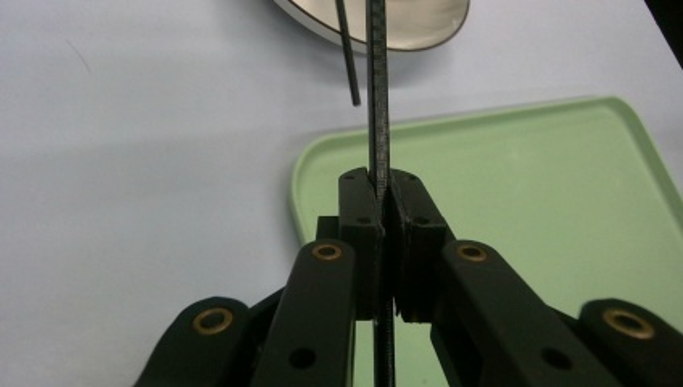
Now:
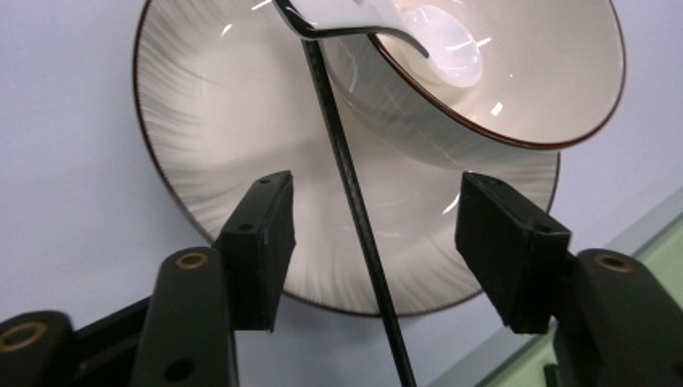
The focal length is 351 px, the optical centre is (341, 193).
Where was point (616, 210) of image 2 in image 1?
[512, 91]
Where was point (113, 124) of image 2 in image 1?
out of view
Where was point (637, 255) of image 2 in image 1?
[521, 117]
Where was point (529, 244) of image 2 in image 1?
on the gripper
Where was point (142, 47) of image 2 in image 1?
out of view
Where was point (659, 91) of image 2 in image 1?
[556, 41]
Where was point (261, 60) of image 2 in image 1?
out of view
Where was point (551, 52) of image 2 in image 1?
out of view
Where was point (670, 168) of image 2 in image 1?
[556, 85]
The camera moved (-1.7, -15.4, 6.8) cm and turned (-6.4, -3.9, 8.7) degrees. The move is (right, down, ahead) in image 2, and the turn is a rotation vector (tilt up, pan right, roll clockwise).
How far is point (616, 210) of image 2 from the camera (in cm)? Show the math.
Same point in image 1: (512, 91)
Lens distortion: small
Without the rotation = (512, 91) rotated by (6.4, 3.9, -8.7) degrees = (529, 13)
Shift in y = 13 - 210 = -197 px
Pixels from centre = 13 - 193 = -180 px
Depth = (focal length * move down - pixels from centre * move ahead) / shift = (351 * (-15.4) - (-180) * 6.8) / (-197) = (-5405.4 - (-1224)) / (-197) = -4181.4 / (-197) = 21.2 cm
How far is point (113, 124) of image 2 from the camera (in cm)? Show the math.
Same point in image 1: out of view, so can't triangulate
Estimated depth ≈ 13.9 cm
